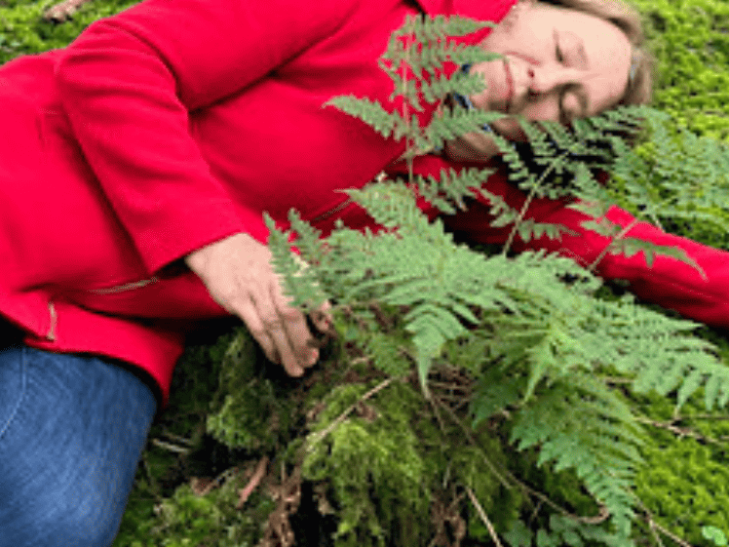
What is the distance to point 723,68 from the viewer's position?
4244 mm

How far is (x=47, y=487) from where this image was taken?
230cm

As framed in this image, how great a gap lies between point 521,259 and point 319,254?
42 cm

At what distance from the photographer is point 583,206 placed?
2597 millimetres

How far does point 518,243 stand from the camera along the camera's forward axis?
3174 mm

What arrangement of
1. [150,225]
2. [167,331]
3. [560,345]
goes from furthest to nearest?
[167,331], [150,225], [560,345]

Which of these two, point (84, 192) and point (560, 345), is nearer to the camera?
point (560, 345)

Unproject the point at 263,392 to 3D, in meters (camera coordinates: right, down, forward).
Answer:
(-0.27, 0.31, 2.58)

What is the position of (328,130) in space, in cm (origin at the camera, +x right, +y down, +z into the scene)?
(-10, -40, 276)

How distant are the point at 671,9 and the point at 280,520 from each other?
311 cm

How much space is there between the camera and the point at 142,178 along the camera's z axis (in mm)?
2395

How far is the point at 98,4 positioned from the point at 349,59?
180 cm

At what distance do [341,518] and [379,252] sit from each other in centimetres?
65

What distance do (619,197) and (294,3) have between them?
4.62ft

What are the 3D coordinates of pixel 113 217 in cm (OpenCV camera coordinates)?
(-67, -15, 259)

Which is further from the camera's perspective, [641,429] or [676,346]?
[641,429]

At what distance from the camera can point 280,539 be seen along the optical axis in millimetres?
2328

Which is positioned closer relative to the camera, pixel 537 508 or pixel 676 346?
pixel 676 346

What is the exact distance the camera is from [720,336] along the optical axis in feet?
10.3

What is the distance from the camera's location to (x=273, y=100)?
8.98 feet

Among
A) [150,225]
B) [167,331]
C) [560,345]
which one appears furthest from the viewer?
[167,331]

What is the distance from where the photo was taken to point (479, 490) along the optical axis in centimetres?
240

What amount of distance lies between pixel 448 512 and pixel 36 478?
3.18 feet
